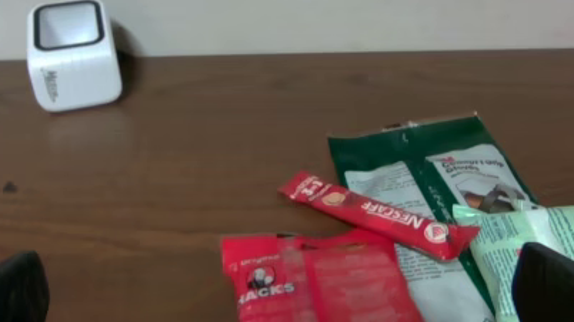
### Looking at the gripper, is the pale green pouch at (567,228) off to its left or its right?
For the pale green pouch at (567,228), it's right.

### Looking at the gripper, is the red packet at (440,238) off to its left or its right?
For the red packet at (440,238), it's right.

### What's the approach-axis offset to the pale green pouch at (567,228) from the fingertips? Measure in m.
0.147 m more.

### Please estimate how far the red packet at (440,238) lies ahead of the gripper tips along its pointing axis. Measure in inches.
6.2 in along the approach axis.

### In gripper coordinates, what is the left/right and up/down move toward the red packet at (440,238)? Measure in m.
The in-plane displacement from the gripper axis to the red packet at (440,238) amounts to 0.103 m to the right and 0.114 m down.

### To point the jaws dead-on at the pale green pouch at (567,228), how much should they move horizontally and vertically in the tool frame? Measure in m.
It's 0.171 m to the right and 0.098 m down.

